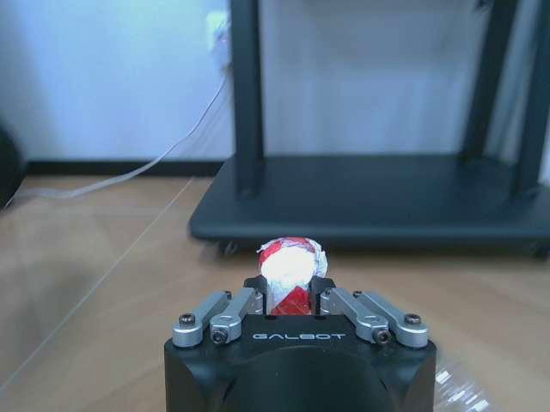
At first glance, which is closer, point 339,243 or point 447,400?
point 447,400

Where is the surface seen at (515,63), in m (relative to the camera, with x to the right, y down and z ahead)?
(0.582, -0.345, 0.792)

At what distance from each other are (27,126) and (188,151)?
50.8 centimetres

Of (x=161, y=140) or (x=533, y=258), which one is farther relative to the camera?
(x=161, y=140)

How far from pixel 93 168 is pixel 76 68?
29.0 cm

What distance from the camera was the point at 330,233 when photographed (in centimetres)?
53.9

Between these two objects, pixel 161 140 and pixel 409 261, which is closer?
pixel 409 261

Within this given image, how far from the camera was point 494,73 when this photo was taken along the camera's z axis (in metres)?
0.722

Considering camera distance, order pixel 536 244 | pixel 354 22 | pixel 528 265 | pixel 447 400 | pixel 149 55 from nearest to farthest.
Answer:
1. pixel 447 400
2. pixel 536 244
3. pixel 528 265
4. pixel 354 22
5. pixel 149 55

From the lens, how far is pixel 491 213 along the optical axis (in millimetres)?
566

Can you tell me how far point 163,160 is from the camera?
3.316ft

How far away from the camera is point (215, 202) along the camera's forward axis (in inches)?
25.10

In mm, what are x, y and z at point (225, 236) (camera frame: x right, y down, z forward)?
(-73, 45, 547)

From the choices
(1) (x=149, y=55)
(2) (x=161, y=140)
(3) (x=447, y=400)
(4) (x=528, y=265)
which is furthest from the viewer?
(2) (x=161, y=140)

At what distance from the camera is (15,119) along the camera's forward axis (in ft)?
3.319

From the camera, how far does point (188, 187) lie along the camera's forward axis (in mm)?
958

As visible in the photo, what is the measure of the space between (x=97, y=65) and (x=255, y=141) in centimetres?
59.2

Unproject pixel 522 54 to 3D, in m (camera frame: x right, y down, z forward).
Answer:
(0.586, -0.361, 0.777)

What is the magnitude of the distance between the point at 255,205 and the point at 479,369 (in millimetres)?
407

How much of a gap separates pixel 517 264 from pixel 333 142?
52.4 centimetres

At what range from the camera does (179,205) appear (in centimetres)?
84.6

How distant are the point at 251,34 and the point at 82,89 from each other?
0.633m

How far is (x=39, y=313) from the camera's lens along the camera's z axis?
50.0cm
